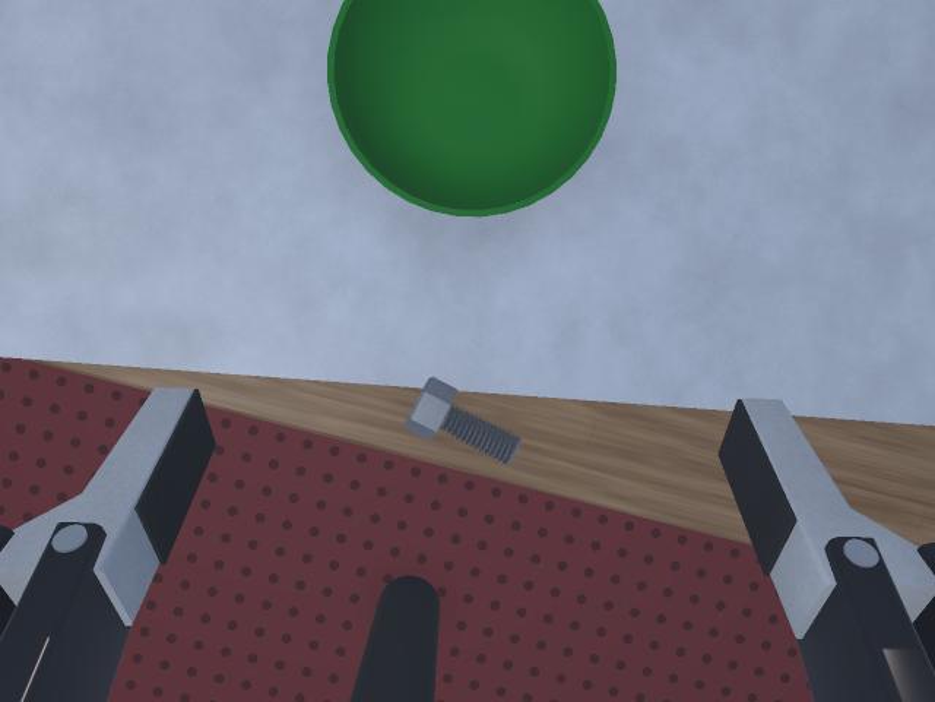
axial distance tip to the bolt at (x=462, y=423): 13 centimeters
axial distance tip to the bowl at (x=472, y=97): 24 centimeters
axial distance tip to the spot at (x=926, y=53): 27 centimeters
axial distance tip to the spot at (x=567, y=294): 19 centimeters
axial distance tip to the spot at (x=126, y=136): 23 centimeters
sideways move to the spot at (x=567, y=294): 5 centimeters to the right
